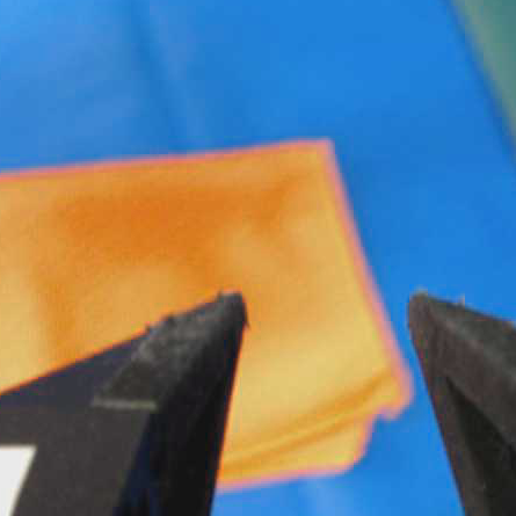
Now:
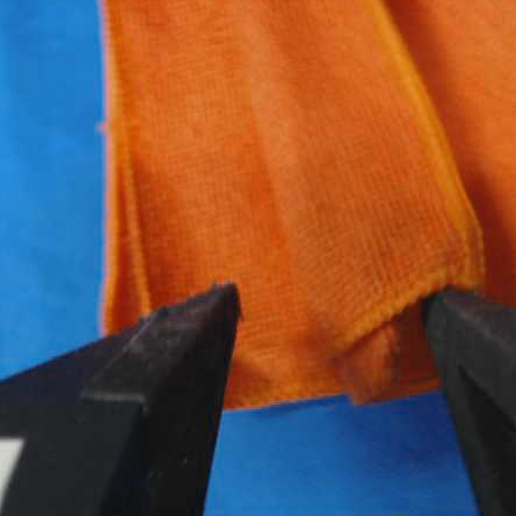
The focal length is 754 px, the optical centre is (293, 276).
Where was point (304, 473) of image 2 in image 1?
out of view
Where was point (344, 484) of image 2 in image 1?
out of view
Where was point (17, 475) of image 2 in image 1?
on the gripper
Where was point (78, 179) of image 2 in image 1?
out of view
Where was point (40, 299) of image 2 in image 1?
out of view
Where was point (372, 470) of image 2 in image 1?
out of view
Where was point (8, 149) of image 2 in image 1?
out of view
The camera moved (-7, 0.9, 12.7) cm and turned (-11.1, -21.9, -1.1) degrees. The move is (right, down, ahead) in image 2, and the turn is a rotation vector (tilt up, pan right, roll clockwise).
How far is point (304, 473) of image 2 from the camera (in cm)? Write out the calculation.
In image 1: out of view, so can't triangulate
Estimated depth ≈ 19.3 cm
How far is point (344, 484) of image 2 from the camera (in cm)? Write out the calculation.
In image 1: out of view, so can't triangulate
Estimated depth ≈ 19.1 cm
